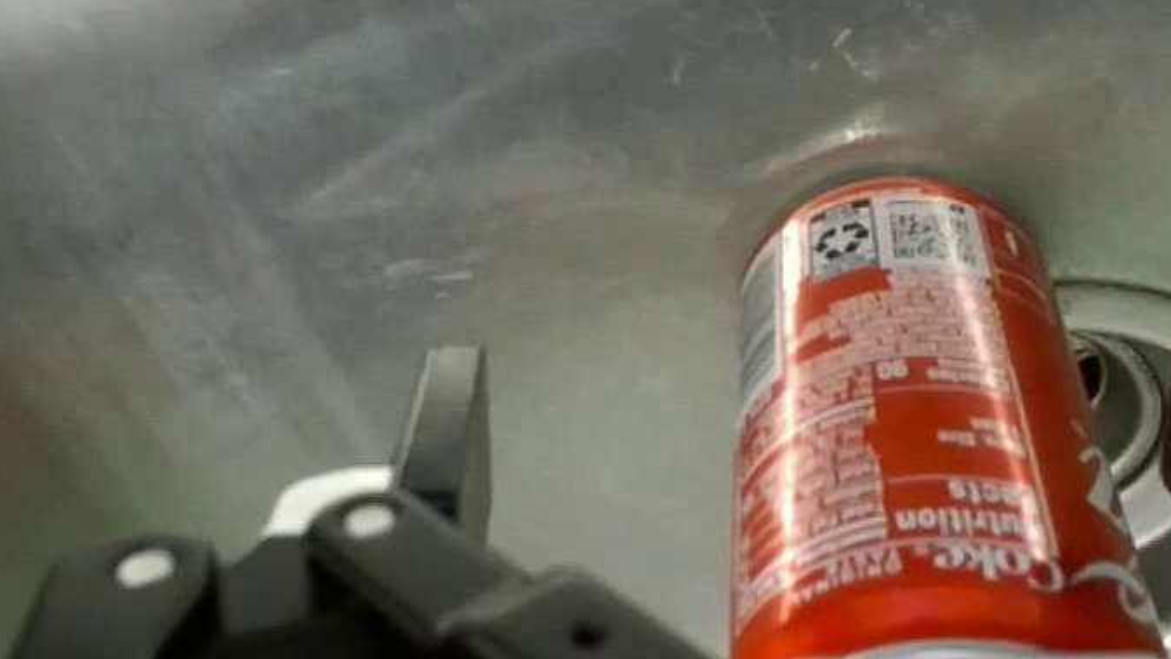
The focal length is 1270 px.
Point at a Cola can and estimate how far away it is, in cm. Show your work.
Position in the image: (916, 432)
Endpoints: (739, 433), (1092, 420)
Apparent size = sqrt((1092 - 739)**2 + (433 - 420)**2) = 353 px
Physical size ~ 4.8 cm
Distance = focal length * physical size / apparent size = 1270 * 4.8 / 353 = 17.3 cm
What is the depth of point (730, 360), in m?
0.245
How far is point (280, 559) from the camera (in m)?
0.118
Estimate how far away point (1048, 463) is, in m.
0.162
